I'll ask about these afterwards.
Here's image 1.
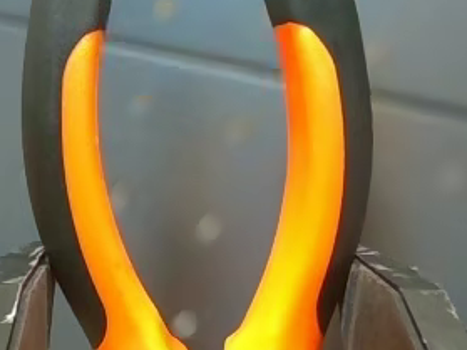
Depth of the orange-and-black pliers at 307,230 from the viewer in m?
0.129

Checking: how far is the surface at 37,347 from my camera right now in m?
0.111

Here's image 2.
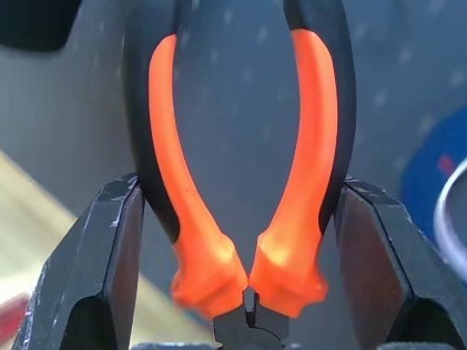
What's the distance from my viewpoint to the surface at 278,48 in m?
0.244

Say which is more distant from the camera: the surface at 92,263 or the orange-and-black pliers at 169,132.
orange-and-black pliers at 169,132

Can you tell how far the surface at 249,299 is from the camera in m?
0.143

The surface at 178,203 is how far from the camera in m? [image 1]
0.167

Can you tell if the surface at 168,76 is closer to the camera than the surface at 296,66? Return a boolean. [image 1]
false

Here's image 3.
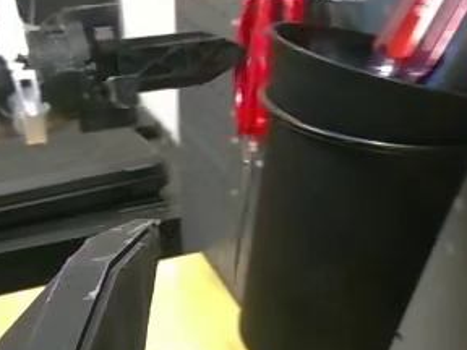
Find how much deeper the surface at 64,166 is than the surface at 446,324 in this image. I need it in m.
0.669

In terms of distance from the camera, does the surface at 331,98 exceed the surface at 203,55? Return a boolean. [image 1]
false

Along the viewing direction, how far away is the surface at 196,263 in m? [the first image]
0.166

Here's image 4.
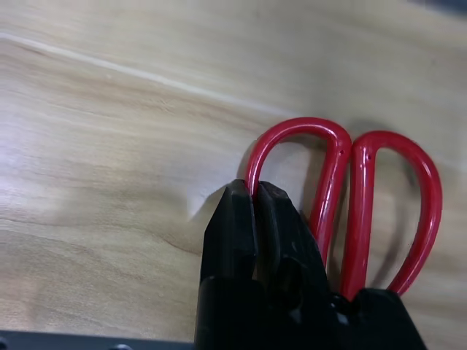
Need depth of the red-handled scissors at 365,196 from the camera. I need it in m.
0.115

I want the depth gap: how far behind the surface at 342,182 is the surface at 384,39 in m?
0.038

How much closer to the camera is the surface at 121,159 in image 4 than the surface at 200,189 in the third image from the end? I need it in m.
0.180

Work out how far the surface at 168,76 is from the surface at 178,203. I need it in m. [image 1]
0.032

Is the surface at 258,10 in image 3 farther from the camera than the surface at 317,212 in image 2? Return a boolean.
true

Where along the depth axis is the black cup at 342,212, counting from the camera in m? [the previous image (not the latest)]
0.204

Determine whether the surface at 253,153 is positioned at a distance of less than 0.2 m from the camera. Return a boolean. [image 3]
false

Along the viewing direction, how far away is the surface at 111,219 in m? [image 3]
0.960

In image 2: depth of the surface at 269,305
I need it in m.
0.141

